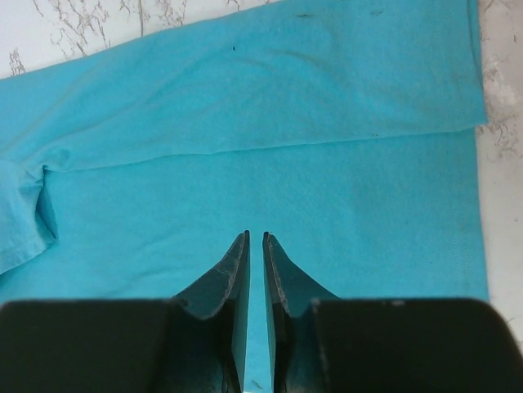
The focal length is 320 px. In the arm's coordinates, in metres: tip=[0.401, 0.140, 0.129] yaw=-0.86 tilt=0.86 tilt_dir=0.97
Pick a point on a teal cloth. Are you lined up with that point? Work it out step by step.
Teal cloth: pixel (311, 122)
Where the gripper would land if lowered vertically: (297, 216)
Offset right in the image ≈ 0.013 m
Offset up in the image ≈ 0.073 m
Image right, in the arm's axes = (cos(yaw), sin(yaw)) = (cos(-0.86), sin(-0.86)) = (0.652, -0.758)
Image up, in the arm's axes = (-sin(yaw), cos(yaw)) = (0.758, 0.652)
Move = offset right * image right + offset up * image up = 0.013 * (0.652, -0.758) + 0.073 * (0.758, 0.652) = (0.064, 0.038) m
Target = tip + move = (0.401, 0.140) + (0.064, 0.038) = (0.465, 0.178) m
Length of the move = sqrt(0.064^2 + 0.038^2) = 0.074 m
Lined up (within 0.02 m)? 0.074 >= 0.02, so no
